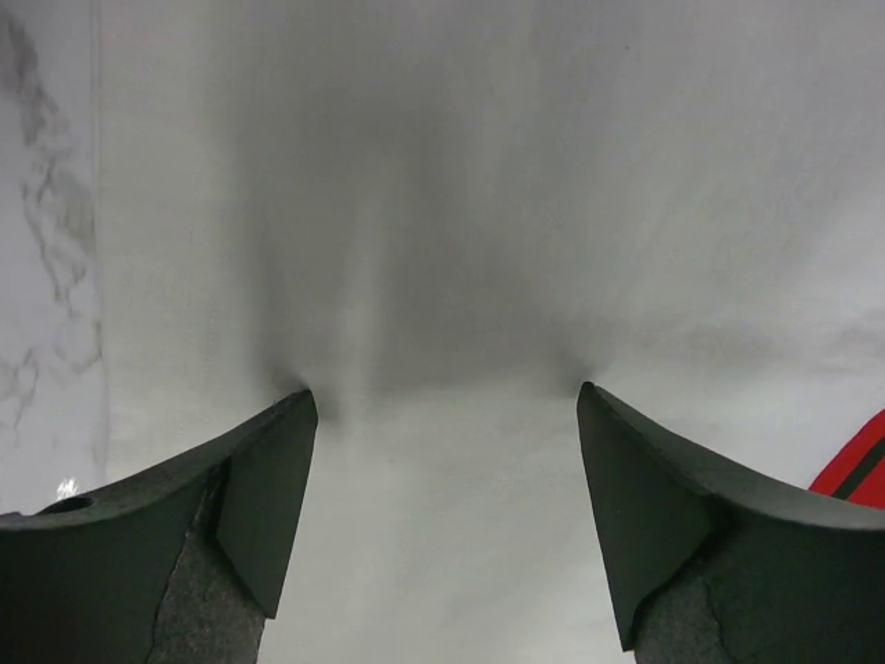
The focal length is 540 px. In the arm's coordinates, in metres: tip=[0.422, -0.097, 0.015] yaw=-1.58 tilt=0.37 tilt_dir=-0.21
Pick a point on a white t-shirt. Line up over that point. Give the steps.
White t-shirt: at (444, 210)
Spot straight below the gripper: (443, 393)
Offset right in the image: about 0.001 m
Offset up in the image: about 0.053 m
Image right, in the arm's axes = (cos(yaw), sin(yaw)) = (cos(-1.58), sin(-1.58)) = (-0.009, -1.000)
Image up, in the arm's axes = (-sin(yaw), cos(yaw)) = (1.000, -0.009)
Move = offset right * image right + offset up * image up = 0.001 * (-0.009, -1.000) + 0.053 * (1.000, -0.009) = (0.053, -0.001) m
Goal = tip + move = (0.422, -0.097) + (0.053, -0.001) = (0.475, -0.098) m
Distance to move = sqrt(0.053^2 + (-0.001)^2) = 0.053 m
Lined up already (within 0.02 m)? 0.053 >= 0.02, so no
